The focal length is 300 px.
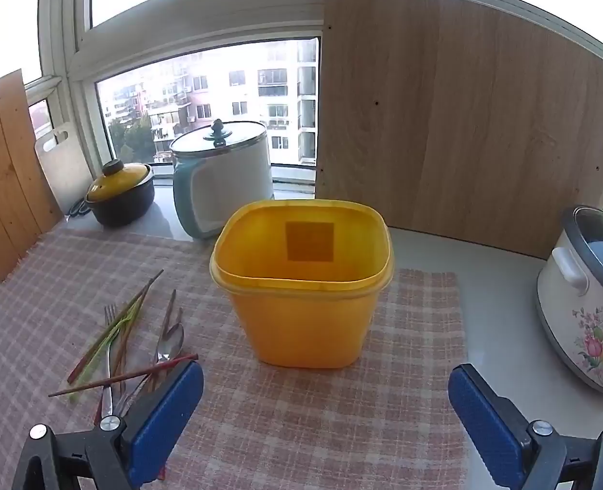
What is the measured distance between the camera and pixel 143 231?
55.3 cm

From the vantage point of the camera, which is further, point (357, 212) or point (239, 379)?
point (239, 379)

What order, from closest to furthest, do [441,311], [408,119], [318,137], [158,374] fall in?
1. [158,374]
2. [441,311]
3. [408,119]
4. [318,137]

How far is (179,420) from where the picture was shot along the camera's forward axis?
8.5cm

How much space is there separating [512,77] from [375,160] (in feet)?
0.87

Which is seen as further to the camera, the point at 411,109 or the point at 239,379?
the point at 411,109

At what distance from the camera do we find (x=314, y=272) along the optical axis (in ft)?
1.04

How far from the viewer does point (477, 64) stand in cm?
31.6

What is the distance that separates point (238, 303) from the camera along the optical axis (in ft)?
0.73

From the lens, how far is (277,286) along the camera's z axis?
20.2 cm

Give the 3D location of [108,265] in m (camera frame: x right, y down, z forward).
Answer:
(-0.368, 0.028, 0.476)

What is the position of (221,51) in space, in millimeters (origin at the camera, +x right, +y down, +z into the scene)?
(-167, -397, 496)

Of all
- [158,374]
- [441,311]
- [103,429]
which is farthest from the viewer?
[441,311]

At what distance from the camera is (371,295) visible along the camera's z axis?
0.691 feet

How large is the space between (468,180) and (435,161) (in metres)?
0.06

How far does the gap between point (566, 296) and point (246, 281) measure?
34.8cm

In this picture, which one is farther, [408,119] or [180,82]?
[180,82]

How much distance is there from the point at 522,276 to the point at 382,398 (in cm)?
32.3

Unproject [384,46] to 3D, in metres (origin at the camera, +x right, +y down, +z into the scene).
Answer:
(0.113, -0.293, 0.348)

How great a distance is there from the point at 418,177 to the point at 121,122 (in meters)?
0.74

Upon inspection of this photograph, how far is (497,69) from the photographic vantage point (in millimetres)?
308

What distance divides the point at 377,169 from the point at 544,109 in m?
0.30

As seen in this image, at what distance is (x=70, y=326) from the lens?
36.4 cm
